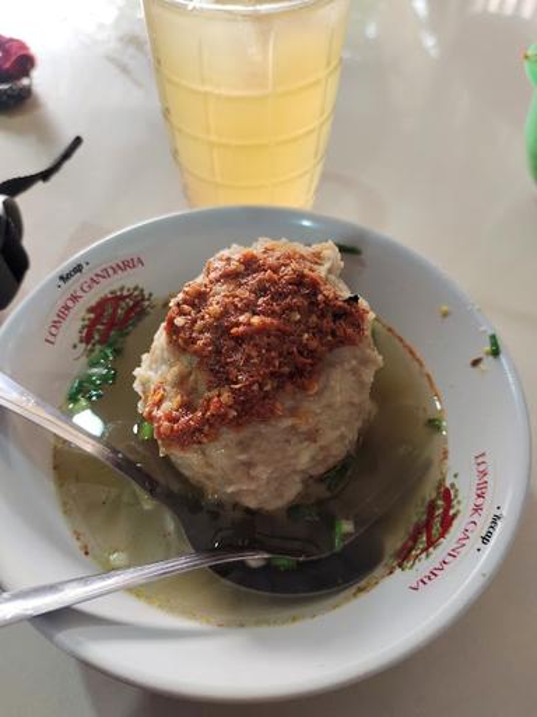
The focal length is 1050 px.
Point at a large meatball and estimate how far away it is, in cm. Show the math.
Pixel: (260, 374)
Opposite edges: (218, 497), (302, 245)
Size in the image = √((302 - 218)² + (497 - 245)²) = 266 px
Actual size ≈ 9.0 cm
Distance = focal length · actual size / size in the image = 1050 · 9.0 / 266 = 35.5 cm
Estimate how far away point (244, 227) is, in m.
0.408
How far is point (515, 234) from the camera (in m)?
0.464
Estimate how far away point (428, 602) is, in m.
0.316
